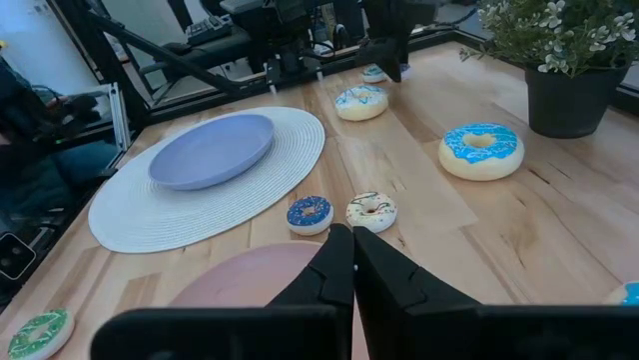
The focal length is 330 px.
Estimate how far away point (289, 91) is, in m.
0.687
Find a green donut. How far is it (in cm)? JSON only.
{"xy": [41, 338], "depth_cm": 27.6}
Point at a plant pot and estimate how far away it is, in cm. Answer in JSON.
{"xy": [569, 101], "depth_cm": 32.4}
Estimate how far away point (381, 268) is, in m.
0.075
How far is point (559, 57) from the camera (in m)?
0.262
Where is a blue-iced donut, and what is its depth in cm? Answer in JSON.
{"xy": [310, 216], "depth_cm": 32.4}
